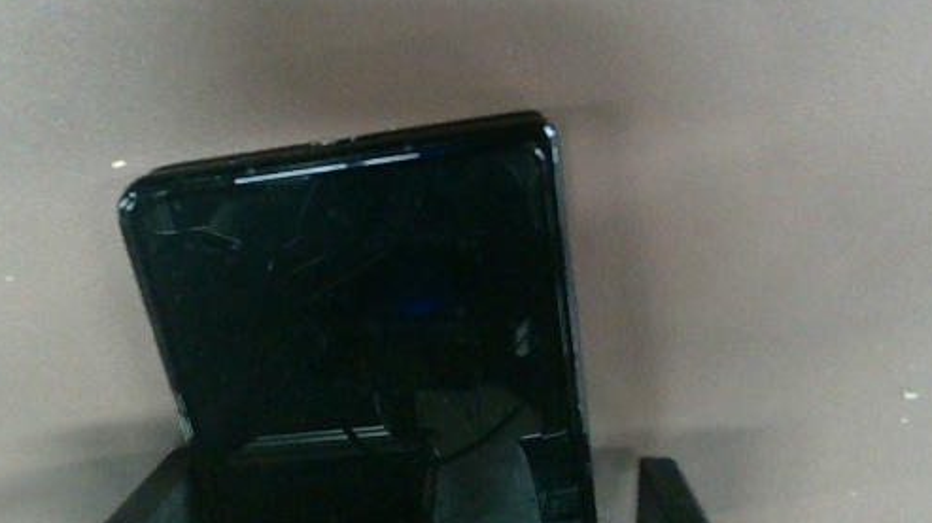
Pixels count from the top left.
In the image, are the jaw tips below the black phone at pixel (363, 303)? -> yes
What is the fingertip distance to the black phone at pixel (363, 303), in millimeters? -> 61
